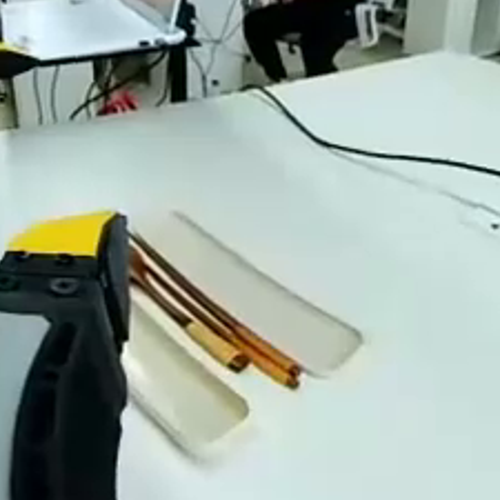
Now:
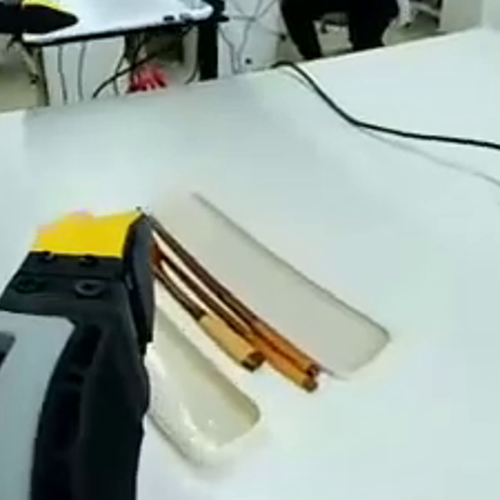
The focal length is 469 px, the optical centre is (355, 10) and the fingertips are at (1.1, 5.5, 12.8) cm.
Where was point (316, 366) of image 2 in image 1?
[297, 367]
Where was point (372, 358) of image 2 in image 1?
[347, 359]
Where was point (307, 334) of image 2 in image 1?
[288, 338]
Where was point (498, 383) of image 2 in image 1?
[471, 385]
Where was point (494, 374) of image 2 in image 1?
[466, 377]
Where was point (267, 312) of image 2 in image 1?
[249, 319]
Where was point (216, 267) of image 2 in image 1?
[199, 279]
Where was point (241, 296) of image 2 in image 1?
[223, 305]
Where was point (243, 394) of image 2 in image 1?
[233, 392]
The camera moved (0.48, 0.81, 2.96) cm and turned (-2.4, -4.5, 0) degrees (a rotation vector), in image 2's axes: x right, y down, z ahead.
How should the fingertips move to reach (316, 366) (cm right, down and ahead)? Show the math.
Same point in image 1: (297, 367)
Lens distortion: too large to triangulate
Depth: about 23.4 cm
Right of the camera: about -2.5 cm
Down from the camera: about 22.8 cm
From the fingertips = (right, down, depth) - fingertips = (-2.5, 22.8, 23.4) - (1.1, 5.5, 12.8) = (-3.6, 17.3, 10.6) cm
Would closing now pinch that exact spot? no
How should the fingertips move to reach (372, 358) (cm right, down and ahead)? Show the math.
Same point in image 1: (347, 359)
Lens distortion: too large to triangulate
Depth: about 24.5 cm
Right of the camera: about 1.1 cm
Down from the camera: about 22.9 cm
From the fingertips = (right, down, depth) - fingertips = (1.1, 22.9, 24.5) - (1.1, 5.5, 12.8) = (0.0, 17.4, 11.7) cm
Would closing now pinch that exact spot? no
